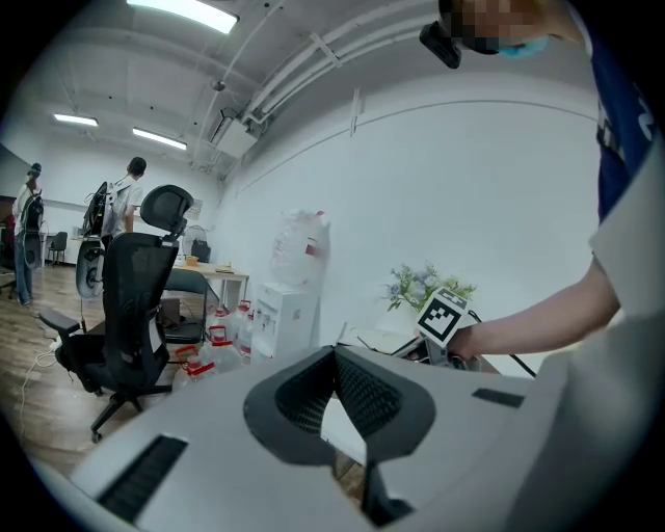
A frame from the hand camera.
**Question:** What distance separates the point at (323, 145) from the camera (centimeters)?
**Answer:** approximately 119.0 cm

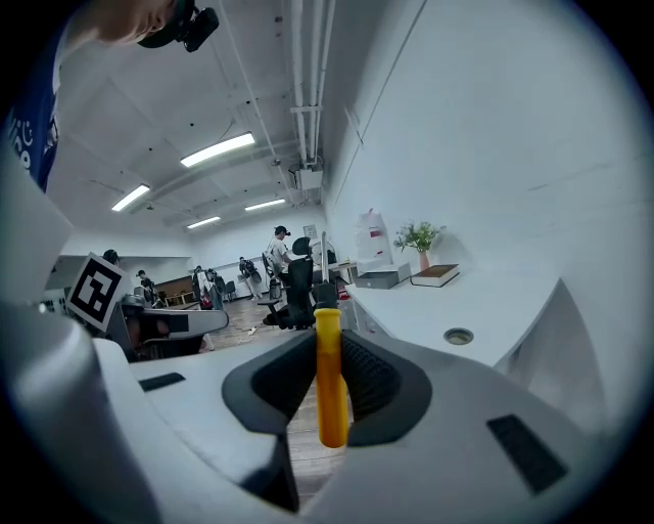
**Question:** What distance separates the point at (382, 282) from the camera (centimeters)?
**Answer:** approximately 77.4 cm

